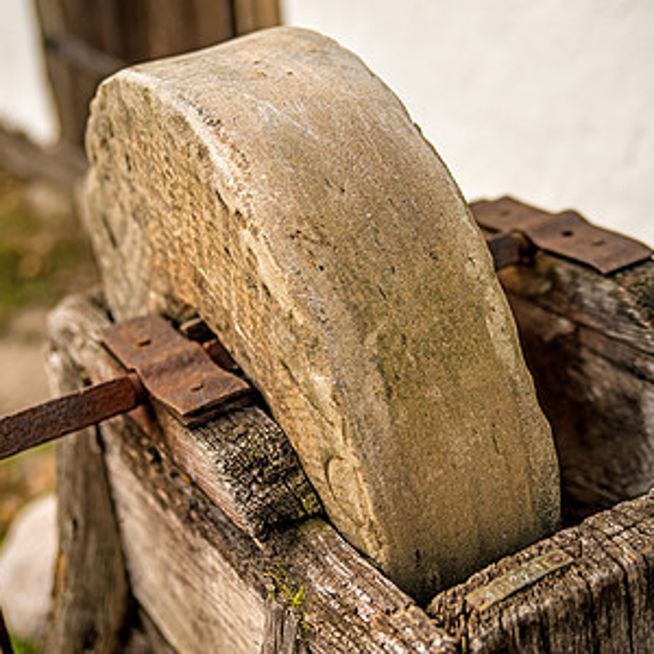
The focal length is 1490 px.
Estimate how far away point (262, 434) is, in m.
1.01
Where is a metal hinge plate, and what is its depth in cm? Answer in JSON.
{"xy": [175, 369], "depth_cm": 106.0}
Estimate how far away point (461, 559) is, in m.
1.00
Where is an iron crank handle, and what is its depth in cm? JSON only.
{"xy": [33, 428], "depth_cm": 105.7}
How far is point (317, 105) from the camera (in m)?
1.02
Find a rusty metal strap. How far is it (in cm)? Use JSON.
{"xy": [563, 234], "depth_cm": 121.9}
